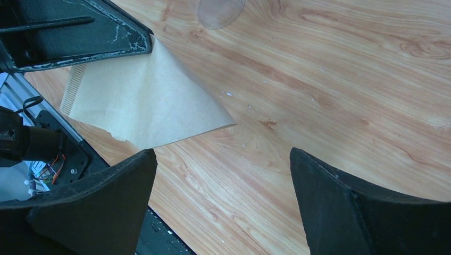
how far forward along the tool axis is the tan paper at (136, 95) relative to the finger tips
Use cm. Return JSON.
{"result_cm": 3.7}
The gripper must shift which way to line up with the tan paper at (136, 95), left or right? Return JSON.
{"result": "left"}
